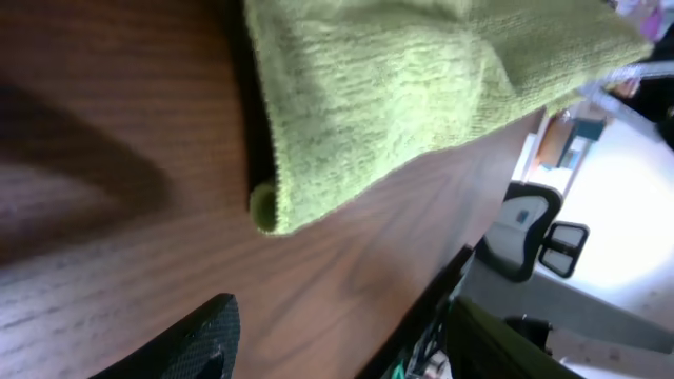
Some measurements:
<question>What left-right and up-down translation of the end effector aligns it with the cloth at [398, 77], leaving depth alone?</question>
<answer>Right: 2.6 centimeters; up: 5.1 centimeters.</answer>
<question>How far is the cloth at [398, 77] from me, looking through this camera?</question>
<answer>14.6 centimeters.</answer>
